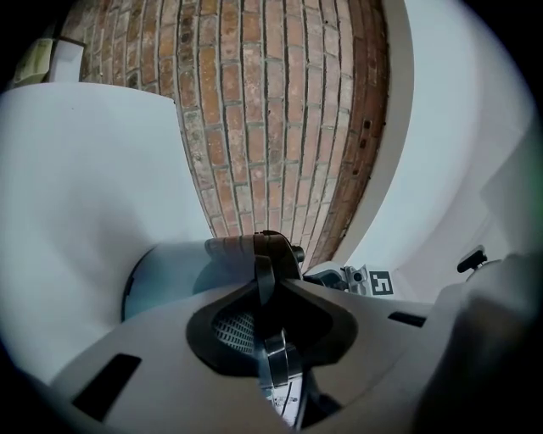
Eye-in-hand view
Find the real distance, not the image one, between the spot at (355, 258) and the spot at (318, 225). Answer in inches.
12.8 inches
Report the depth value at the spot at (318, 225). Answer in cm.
61.1 centimeters
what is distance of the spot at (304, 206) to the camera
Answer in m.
0.523 meters
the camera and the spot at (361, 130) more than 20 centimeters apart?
Yes
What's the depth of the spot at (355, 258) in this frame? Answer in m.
0.636 meters
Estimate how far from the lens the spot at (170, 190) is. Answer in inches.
10.1 inches
